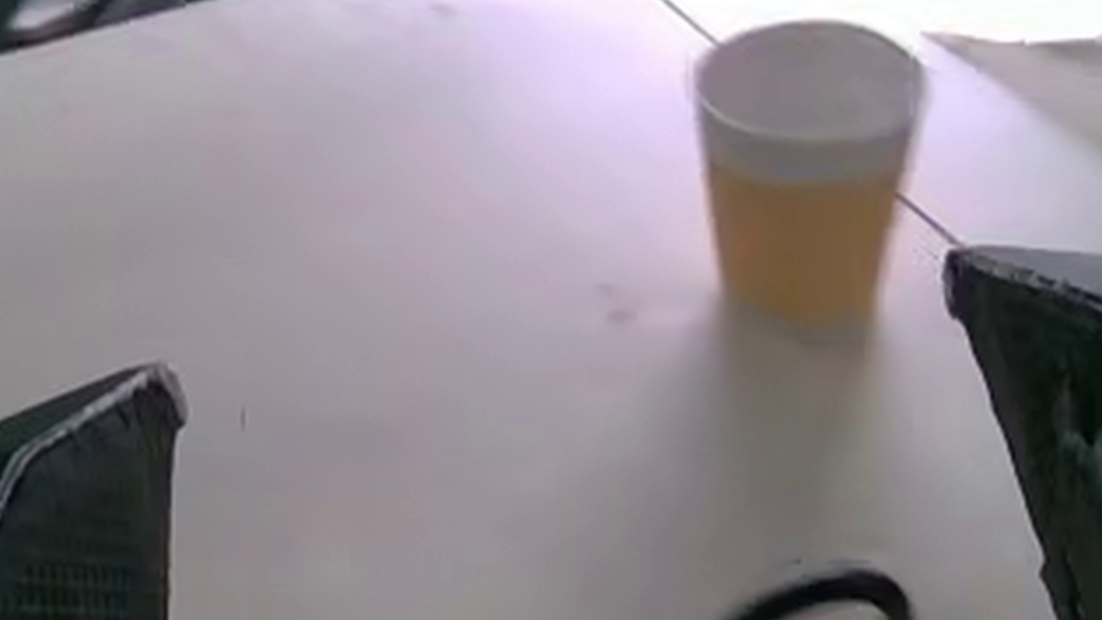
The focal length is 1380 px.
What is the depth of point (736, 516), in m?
0.415
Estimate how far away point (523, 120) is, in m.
0.611
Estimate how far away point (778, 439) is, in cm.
44.0
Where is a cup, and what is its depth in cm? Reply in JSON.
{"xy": [809, 106], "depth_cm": 44.3}
